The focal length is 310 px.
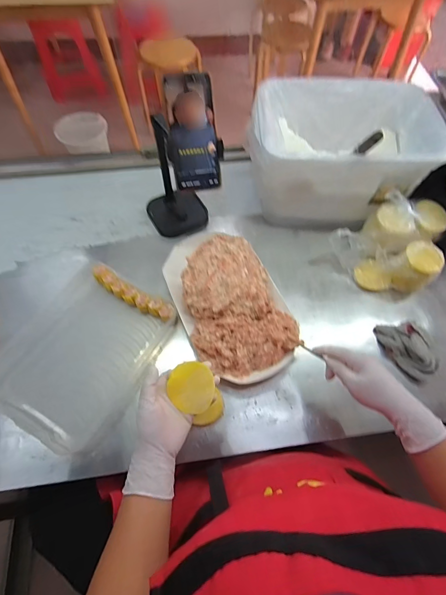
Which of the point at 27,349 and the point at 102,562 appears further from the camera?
the point at 27,349

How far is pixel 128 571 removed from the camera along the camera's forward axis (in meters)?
0.331

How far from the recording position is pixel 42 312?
61.3 cm

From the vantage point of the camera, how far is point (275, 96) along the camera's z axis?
674mm

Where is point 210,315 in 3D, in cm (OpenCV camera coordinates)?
(-2.2, 3.3, 56.4)

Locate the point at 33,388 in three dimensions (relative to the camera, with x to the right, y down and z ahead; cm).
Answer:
(-32.7, 15.8, 54.8)

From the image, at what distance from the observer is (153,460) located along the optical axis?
39.7 cm

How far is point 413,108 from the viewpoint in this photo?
2.187 feet

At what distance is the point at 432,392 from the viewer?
581 mm

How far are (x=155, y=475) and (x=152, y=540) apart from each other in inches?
2.61

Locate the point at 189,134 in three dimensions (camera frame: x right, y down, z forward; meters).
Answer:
(-0.051, -0.255, 0.506)

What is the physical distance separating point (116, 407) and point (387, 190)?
67.0cm

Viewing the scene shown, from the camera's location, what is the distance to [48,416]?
20.92 inches

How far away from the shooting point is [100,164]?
205.0cm

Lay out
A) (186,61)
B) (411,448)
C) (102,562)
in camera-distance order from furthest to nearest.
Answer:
(186,61), (411,448), (102,562)

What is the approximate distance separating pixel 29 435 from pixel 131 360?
0.195 metres

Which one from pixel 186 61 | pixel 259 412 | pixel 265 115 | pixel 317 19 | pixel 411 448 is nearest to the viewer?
pixel 411 448

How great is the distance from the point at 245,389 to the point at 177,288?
231mm

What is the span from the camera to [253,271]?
59.9 cm

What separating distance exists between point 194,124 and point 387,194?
40.8 cm

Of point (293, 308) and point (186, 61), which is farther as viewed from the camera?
point (186, 61)

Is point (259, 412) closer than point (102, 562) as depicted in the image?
No

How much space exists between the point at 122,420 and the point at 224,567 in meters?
0.373
